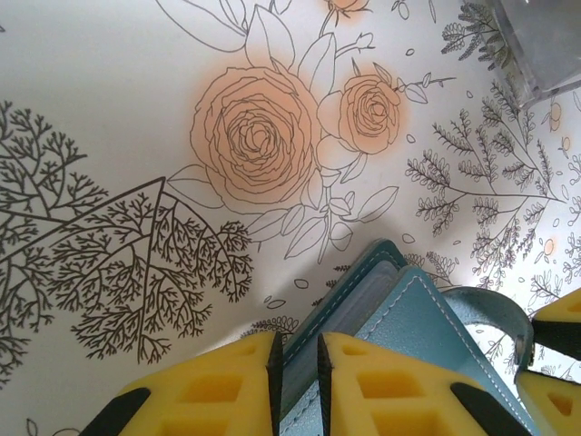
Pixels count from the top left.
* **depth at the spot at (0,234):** 7.4 centimetres
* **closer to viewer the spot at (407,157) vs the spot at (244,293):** the spot at (244,293)
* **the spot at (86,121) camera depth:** 7.9 centimetres
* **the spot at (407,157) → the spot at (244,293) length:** 7.6 centimetres
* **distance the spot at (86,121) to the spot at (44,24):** 2.0 centimetres
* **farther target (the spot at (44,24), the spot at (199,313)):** the spot at (199,313)
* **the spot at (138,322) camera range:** 9.0 centimetres
